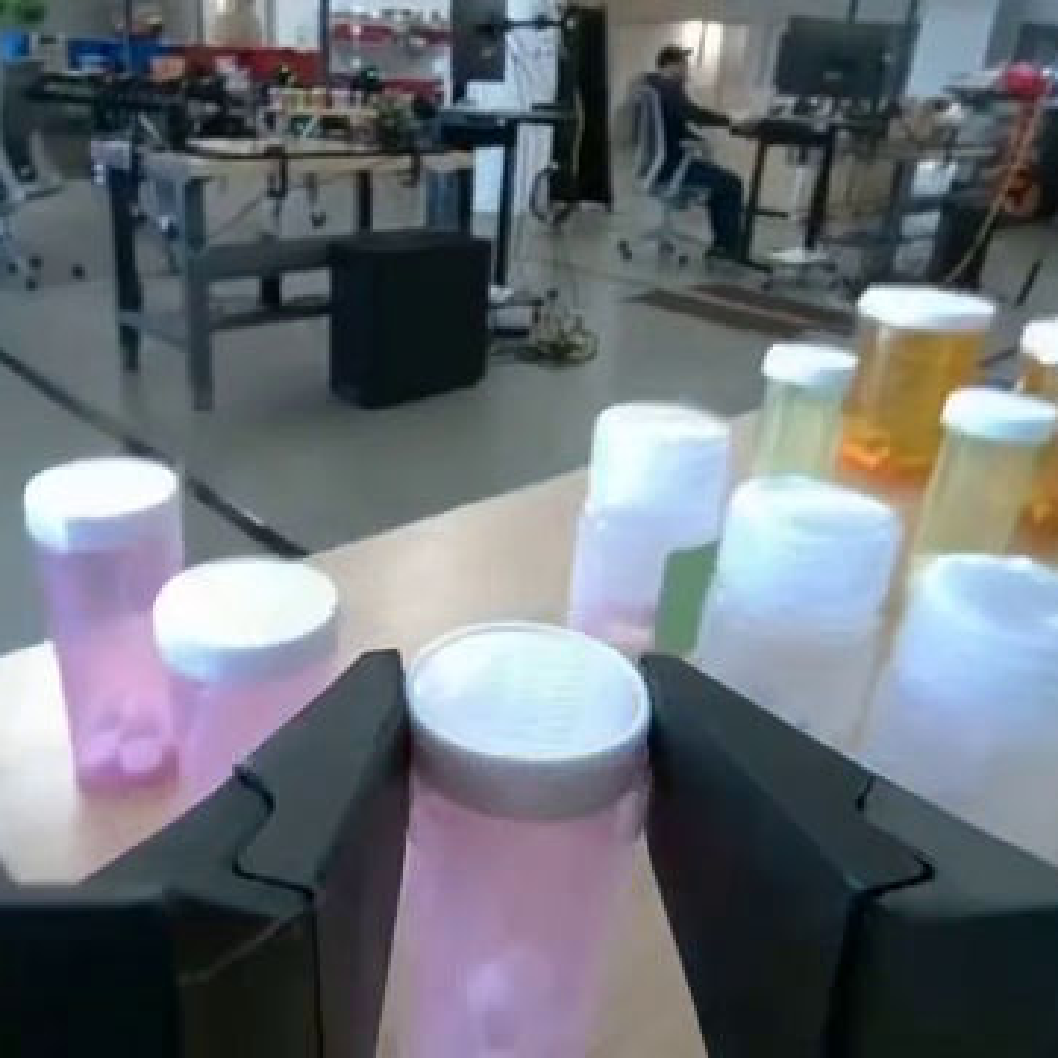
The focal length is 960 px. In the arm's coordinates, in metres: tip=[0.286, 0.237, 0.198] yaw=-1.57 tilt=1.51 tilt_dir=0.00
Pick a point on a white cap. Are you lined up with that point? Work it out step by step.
White cap: at (524, 695)
Spot straight below the gripper: (537, 702)
Error right in the picture: about -0.002 m
Error up in the picture: about -0.006 m
Picture right, in the arm's axes = (cos(yaw), sin(yaw)) = (cos(-1.57), sin(-1.57)) = (0.001, -1.000)
Picture up, in the arm's axes = (-sin(yaw), cos(yaw)) = (1.000, 0.001)
Move = error right * picture right + error up * picture up = -0.002 * (0.001, -1.000) + (-0.006) * (1.000, 0.001) = (-0.006, 0.002) m
New position = tip + move = (0.286, 0.237) + (-0.006, 0.002) = (0.280, 0.239) m
Length of the move = sqrt((-0.006)^2 + 0.002^2) = 0.006 m
Lined up (within 0.02 m)? 0.006 < 0.02, so yes
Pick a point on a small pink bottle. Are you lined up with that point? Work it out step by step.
Small pink bottle: at (101, 501)
Spot straight below the gripper: (537, 702)
Error right in the picture: about -0.072 m
Error up in the picture: about 0.064 m
Picture right, in the arm's axes = (cos(yaw), sin(yaw)) = (cos(-1.57), sin(-1.57)) = (0.001, -1.000)
Picture up, in the arm's axes = (-sin(yaw), cos(yaw)) = (1.000, 0.001)
Move = error right * picture right + error up * picture up = -0.072 * (0.001, -1.000) + 0.064 * (1.000, 0.001) = (0.064, 0.072) m
New position = tip + move = (0.286, 0.237) + (0.064, 0.072) = (0.350, 0.309) m
Length of the move = sqrt(0.064^2 + 0.072^2) = 0.096 m
Lined up (within 0.02 m)? 0.096 >= 0.02, so no
